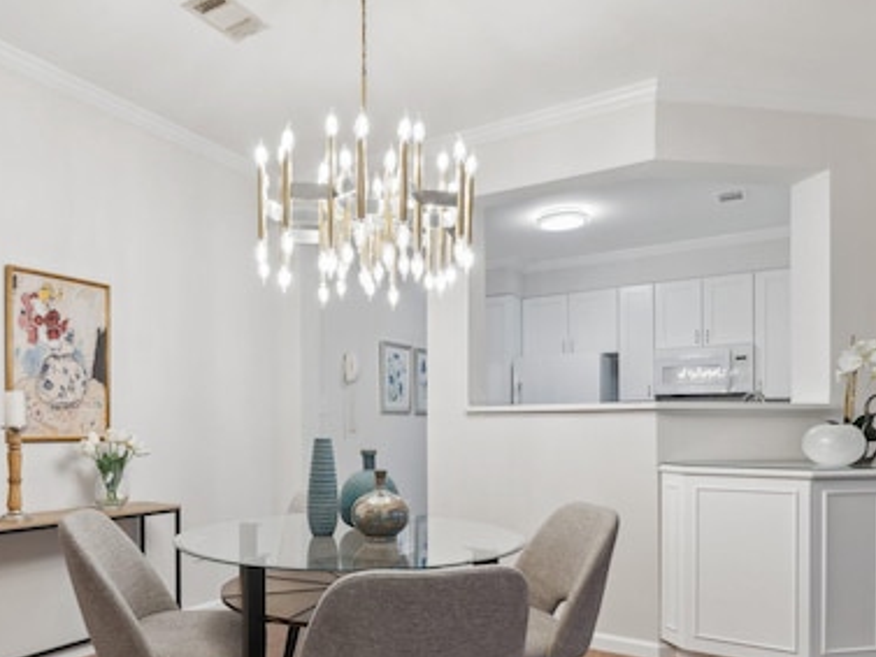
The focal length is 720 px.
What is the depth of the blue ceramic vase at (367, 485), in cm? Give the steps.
Endpoints: (341, 520), (393, 480)
Real span ≈ 20.0 cm
Span in the image = √((393 − 341)² + (520 − 480)²) = 66 px
Depth = focal length × real span ÷ span in the image = 720 × 20.0 ÷ 66 = 218.2 cm
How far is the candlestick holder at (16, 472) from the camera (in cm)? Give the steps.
Endpoints: (13, 427), (14, 518)
Real span ≈ 35.7 cm
Span in the image = √((14 − 13)² + (518 − 427)²) = 91 px
Depth = focal length × real span ÷ span in the image = 720 × 35.7 ÷ 91 = 282.5 cm
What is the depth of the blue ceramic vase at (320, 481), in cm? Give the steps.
Endpoints: (322, 436), (322, 538)
Real span ≈ 30.8 cm
Span in the image = 538 − 436 = 102 px
Depth = focal length × real span ÷ span in the image = 720 × 30.8 ÷ 102 = 217.4 cm
